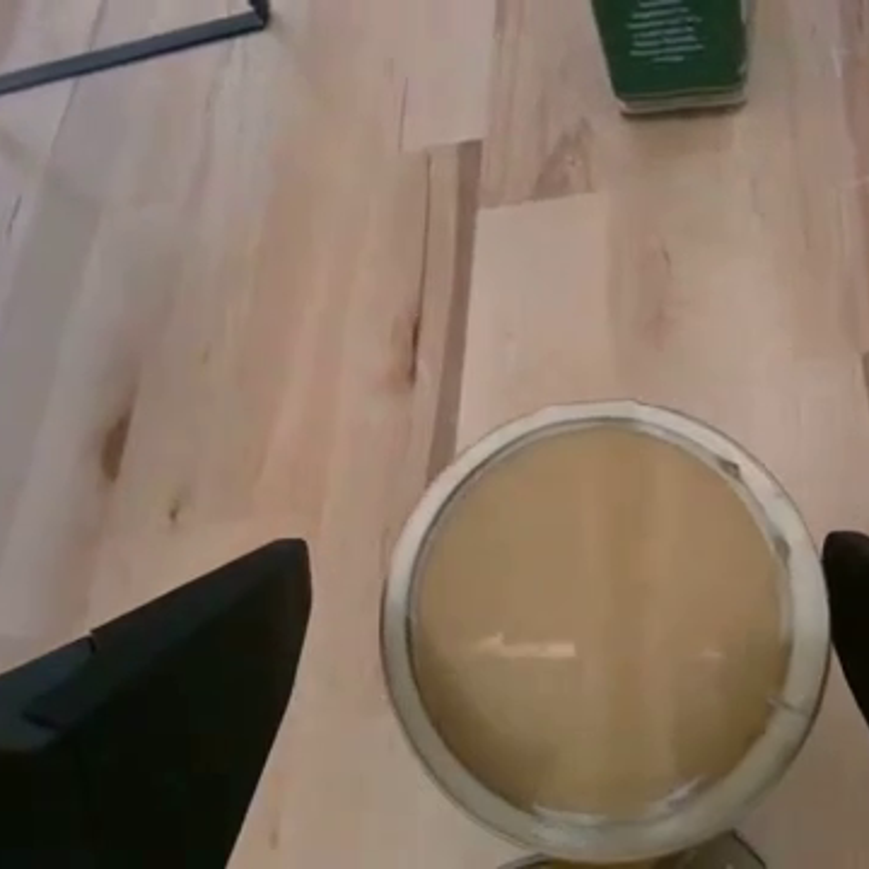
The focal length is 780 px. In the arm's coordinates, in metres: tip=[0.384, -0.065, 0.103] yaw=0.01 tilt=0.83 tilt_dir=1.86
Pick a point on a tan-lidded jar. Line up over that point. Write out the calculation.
Tan-lidded jar: pixel (604, 602)
Spot straight below the gripper: (573, 577)
Error right in the image ≈ 0.006 m
Error up in the image ≈ -0.006 m
Image right, in the arm's axes = (cos(yaw), sin(yaw)) = (cos(0.01), sin(0.01)) = (1.000, 0.010)
Image up, in the arm's axes = (-sin(yaw), cos(yaw)) = (-0.010, 1.000)
Move = error right × image right + error up × image up = 0.006 × (1.000, 0.010) + (-0.006) × (-0.010, 1.000) = (0.006, -0.006) m
New position = tip + move = (0.384, -0.065) + (0.006, -0.006) = (0.390, -0.071) m
Distance to move = √(0.006² + (-0.006)²) = 0.008 m
Lined up to begin with (within 0.02 m)? 0.008 < 0.02, so yes
